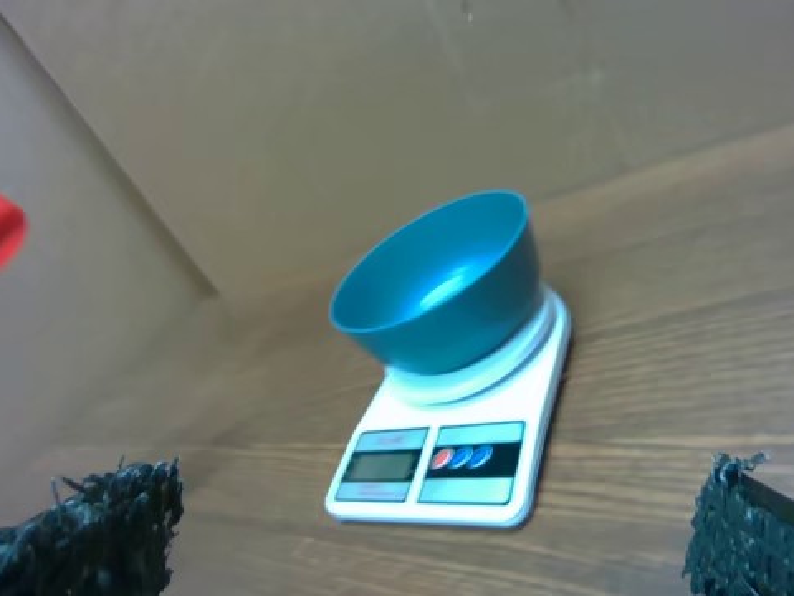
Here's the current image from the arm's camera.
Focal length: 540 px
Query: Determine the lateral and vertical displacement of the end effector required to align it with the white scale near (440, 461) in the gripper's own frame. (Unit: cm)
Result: left: 0.2 cm, then down: 16.7 cm
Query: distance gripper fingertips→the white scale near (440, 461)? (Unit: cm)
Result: 25.7 cm
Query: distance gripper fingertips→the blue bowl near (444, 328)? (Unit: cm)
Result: 24.5 cm
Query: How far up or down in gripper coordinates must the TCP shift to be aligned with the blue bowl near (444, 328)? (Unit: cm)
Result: down: 8.9 cm
